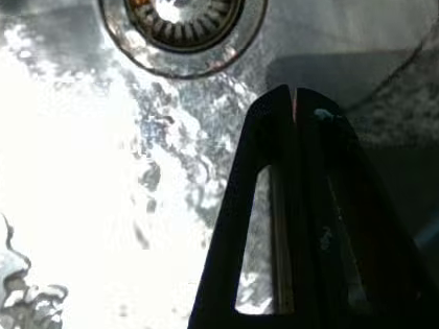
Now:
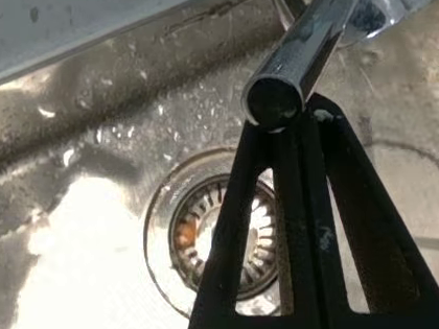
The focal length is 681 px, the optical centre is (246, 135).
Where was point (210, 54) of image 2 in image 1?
out of view
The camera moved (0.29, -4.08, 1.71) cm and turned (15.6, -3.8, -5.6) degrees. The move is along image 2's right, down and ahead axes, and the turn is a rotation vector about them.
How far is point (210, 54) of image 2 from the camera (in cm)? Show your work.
Match in image 1: out of view, so can't triangulate
Depth ~ 43.9 cm
